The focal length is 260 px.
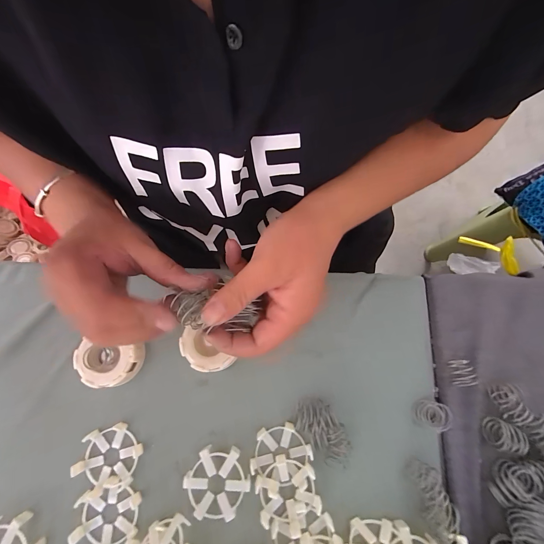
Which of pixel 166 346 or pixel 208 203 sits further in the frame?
pixel 166 346

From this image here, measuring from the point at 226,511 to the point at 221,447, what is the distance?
48 mm

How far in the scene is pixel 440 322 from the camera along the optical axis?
0.936 feet

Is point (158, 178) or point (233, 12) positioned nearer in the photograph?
point (233, 12)

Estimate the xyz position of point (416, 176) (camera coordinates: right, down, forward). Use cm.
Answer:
(13.3, -8.9, 24.4)

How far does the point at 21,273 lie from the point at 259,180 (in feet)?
1.004

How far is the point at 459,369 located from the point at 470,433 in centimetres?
5.7

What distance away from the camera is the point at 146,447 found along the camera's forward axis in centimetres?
26.0

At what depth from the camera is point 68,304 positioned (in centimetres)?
16.1

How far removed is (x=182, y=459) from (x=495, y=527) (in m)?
0.287

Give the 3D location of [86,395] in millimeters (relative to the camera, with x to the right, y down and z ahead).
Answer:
(-194, 128, 273)

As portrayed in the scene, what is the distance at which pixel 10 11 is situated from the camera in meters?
0.142

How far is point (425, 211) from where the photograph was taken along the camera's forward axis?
1121 mm

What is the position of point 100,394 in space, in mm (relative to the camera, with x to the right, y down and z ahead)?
(-179, 128, 273)

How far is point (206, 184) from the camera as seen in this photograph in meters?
0.218

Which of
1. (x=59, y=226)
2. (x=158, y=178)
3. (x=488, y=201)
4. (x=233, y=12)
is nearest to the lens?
(x=233, y=12)

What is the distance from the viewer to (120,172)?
0.217m

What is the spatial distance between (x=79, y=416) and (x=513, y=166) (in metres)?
1.444

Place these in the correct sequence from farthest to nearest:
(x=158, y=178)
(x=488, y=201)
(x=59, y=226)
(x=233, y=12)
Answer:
(x=488, y=201)
(x=59, y=226)
(x=158, y=178)
(x=233, y=12)

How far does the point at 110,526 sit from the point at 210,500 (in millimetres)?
98

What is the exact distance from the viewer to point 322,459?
0.251 meters

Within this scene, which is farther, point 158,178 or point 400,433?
point 400,433

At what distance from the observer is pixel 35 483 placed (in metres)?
0.254
